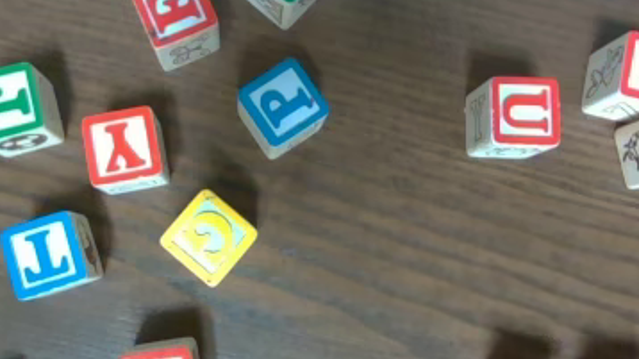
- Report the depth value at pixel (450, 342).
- Roughly 27.3 cm.
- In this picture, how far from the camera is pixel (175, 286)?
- Estimated at 26.0 cm.
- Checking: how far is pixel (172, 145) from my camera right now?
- Maybe 26.9 cm.
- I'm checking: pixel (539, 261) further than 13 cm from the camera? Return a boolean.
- true
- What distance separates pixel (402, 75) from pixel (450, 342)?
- Just about 12.8 cm.
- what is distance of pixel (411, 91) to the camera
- 28.8 cm, roughly.
